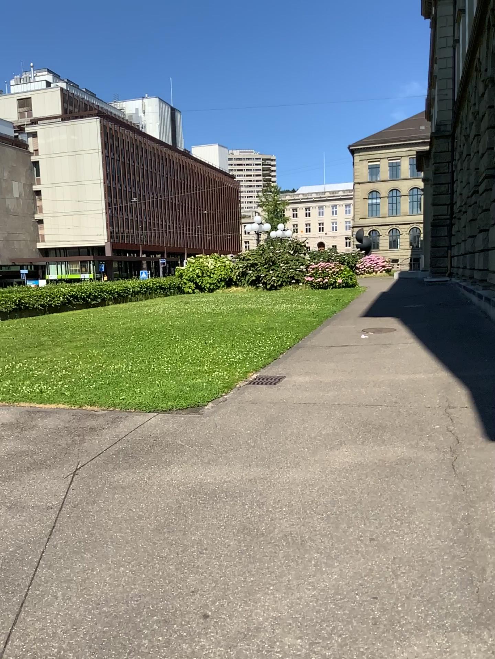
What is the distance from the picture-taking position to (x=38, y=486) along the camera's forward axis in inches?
143

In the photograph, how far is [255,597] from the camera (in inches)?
93.2

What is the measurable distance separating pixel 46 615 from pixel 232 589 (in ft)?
2.61

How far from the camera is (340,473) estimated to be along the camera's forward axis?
3.77m

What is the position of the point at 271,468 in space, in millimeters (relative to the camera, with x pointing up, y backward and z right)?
(-1048, -3920, 174)

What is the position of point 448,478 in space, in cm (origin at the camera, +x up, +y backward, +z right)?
(-101, -353, 130)

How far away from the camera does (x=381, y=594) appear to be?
2361mm

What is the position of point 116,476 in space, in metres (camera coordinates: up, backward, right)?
(-1.09, -3.87, -0.92)

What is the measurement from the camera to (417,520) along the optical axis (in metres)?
3.02

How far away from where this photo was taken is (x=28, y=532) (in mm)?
3096

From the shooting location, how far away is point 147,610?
2324 millimetres

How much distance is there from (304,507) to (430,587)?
3.21ft

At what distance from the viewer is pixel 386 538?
9.35ft

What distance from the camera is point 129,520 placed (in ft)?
10.5

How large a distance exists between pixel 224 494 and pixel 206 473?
1.42 feet
